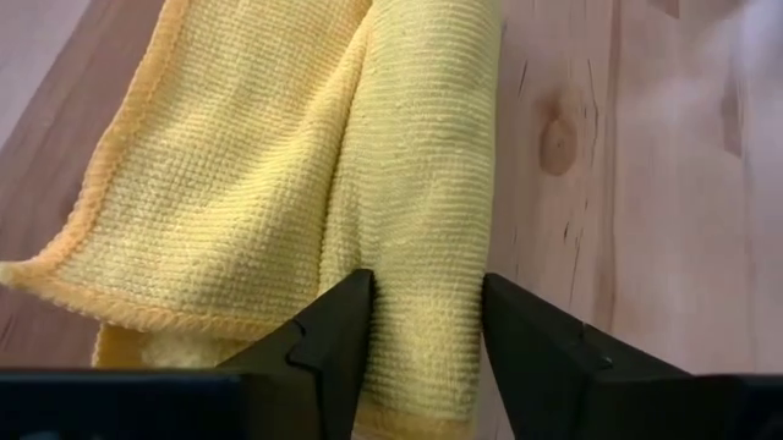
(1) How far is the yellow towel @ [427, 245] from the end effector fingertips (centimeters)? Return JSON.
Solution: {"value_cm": 1.8}
